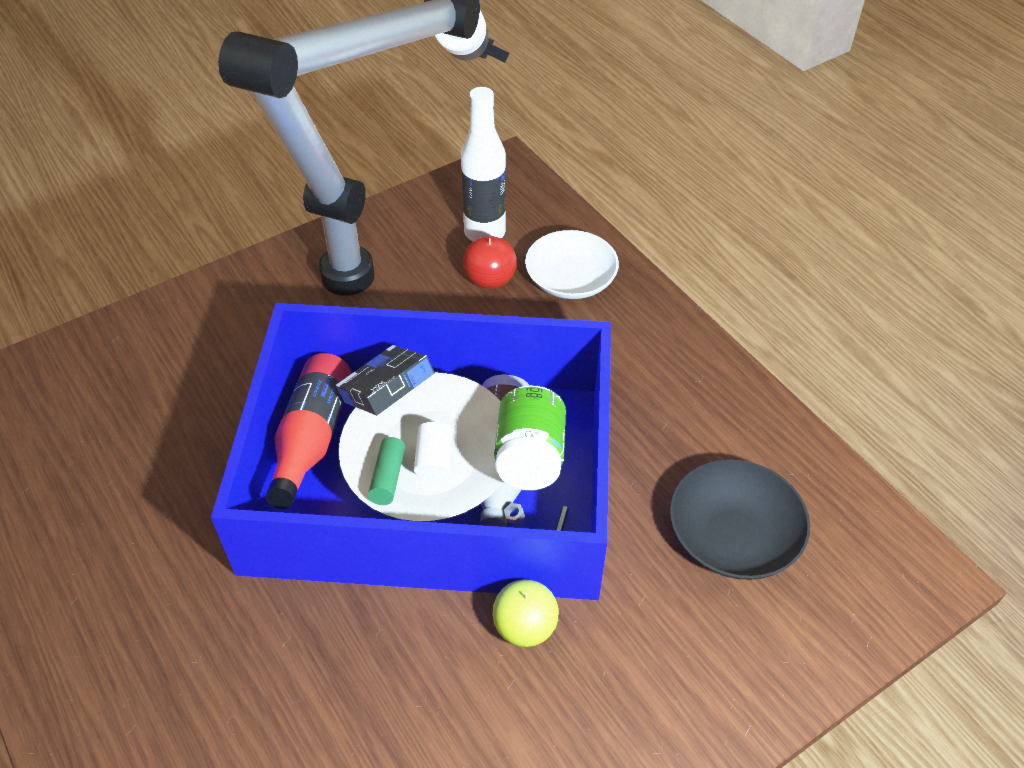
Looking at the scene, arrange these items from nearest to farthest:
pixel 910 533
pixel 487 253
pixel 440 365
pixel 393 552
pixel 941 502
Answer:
pixel 393 552, pixel 910 533, pixel 440 365, pixel 487 253, pixel 941 502

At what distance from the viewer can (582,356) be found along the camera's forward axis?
1.249 metres

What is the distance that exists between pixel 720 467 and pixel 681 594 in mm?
158

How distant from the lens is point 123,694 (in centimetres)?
105.0

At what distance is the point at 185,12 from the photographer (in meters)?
3.181

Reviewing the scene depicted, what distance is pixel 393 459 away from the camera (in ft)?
3.697

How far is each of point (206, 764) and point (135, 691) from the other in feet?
0.372

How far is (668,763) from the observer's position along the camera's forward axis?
3.306 ft

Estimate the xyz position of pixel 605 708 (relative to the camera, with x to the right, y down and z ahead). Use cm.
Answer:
(9.4, 32.8, 104.3)

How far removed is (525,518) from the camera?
3.872ft

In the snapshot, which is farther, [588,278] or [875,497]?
[588,278]

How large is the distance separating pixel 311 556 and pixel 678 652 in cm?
39.9

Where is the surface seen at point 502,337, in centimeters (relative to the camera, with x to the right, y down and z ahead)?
(-1.1, -5.6, 123.3)

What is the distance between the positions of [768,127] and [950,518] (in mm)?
1259

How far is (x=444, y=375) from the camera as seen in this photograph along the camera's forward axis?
1.211 m

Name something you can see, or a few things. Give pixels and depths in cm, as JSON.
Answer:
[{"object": "bowl", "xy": [571, 264], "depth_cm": 144.1}]

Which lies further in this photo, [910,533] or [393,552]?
[910,533]

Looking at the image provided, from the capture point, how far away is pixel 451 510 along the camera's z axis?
3.630 ft
